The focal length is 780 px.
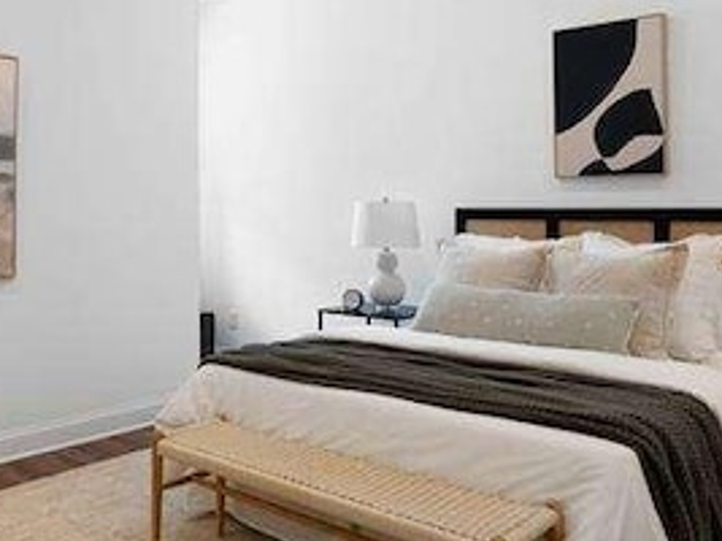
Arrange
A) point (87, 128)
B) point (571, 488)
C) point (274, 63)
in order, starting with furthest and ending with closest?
point (274, 63) > point (87, 128) > point (571, 488)

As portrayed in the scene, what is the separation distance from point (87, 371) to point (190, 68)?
1825 millimetres

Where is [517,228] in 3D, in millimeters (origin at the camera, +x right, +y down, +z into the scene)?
(764, -232, 4359)

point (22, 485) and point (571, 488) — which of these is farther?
point (22, 485)

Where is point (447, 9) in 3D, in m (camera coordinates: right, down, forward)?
(0.45, -1.50, 4.60)

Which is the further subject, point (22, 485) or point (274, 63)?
point (274, 63)

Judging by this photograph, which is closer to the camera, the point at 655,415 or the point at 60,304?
the point at 655,415

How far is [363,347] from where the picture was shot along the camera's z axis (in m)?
3.25

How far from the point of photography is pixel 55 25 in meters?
3.58

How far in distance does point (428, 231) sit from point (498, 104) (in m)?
0.81

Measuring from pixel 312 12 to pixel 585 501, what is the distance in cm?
385

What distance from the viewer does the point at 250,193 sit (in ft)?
18.4

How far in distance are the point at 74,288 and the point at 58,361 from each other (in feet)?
1.24

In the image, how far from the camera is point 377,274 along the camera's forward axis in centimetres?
461

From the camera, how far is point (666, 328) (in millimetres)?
3343

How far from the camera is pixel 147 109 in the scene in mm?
4105

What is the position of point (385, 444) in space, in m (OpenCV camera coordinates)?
(0.05, 0.52, 2.47)

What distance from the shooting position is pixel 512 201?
4462 mm

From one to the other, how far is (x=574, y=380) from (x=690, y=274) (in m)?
0.98

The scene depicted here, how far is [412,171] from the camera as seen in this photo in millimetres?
4803

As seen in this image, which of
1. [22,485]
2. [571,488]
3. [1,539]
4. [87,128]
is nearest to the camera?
[571,488]

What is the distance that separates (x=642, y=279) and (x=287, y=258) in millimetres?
2620

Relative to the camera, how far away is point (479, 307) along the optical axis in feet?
11.4
